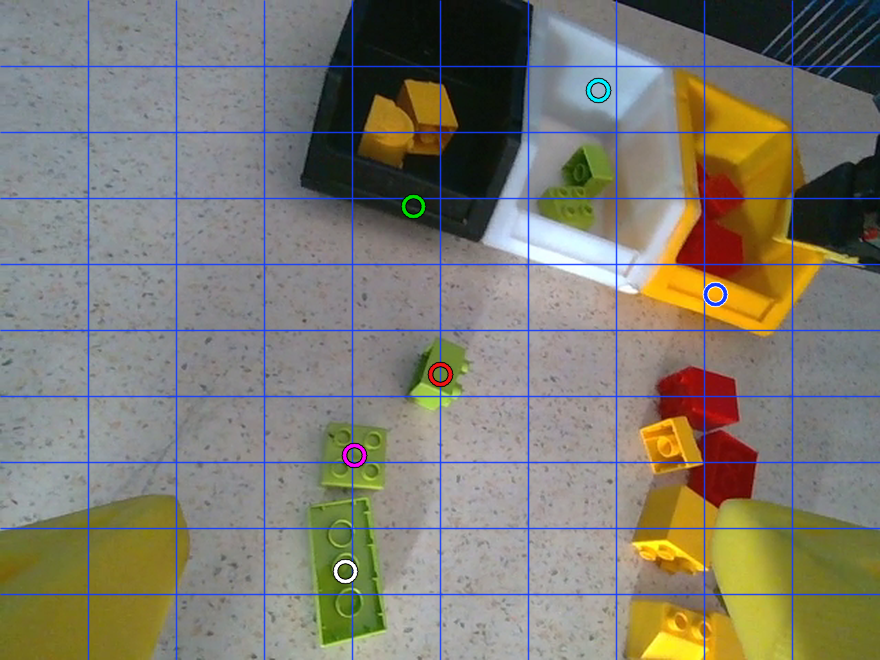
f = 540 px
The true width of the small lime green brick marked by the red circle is 1.0 inches.
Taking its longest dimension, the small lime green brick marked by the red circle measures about 1.6 inches.
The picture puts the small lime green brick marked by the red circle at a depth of 11.8 inches.
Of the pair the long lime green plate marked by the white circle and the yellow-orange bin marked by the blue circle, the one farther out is the yellow-orange bin.
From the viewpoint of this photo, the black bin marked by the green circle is 13.0 inches away.
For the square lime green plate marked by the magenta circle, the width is 1.3 inches.
